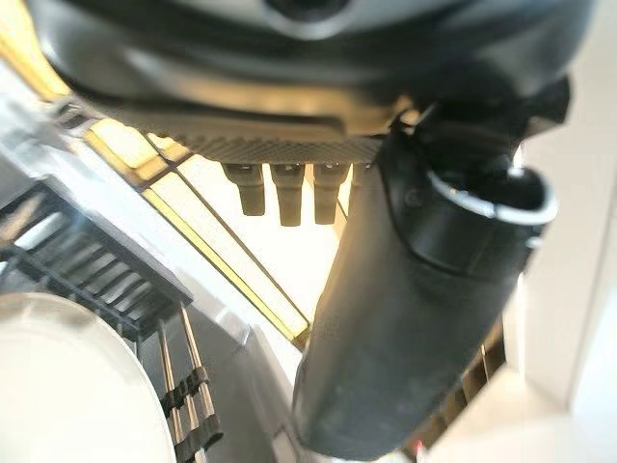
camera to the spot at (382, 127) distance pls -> The camera is 0.057 metres from the spot at (382, 127).
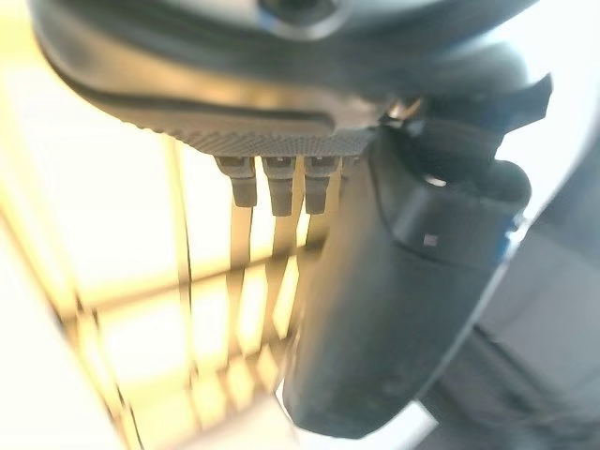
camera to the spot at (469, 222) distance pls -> The camera is 0.046 metres from the spot at (469, 222).
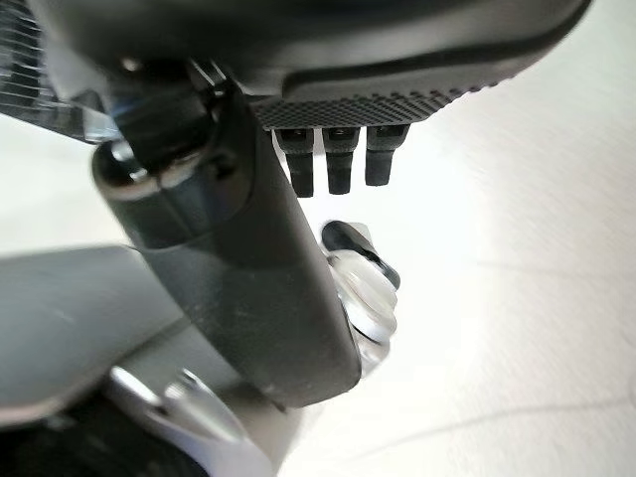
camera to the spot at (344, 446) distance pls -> The camera is 0.584 metres from the spot at (344, 446).
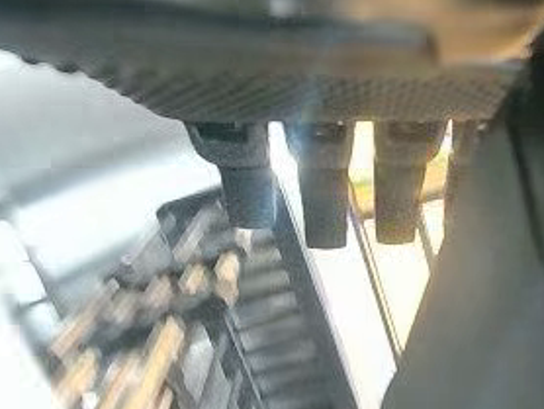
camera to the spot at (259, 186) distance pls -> The camera is 0.154 metres from the spot at (259, 186).
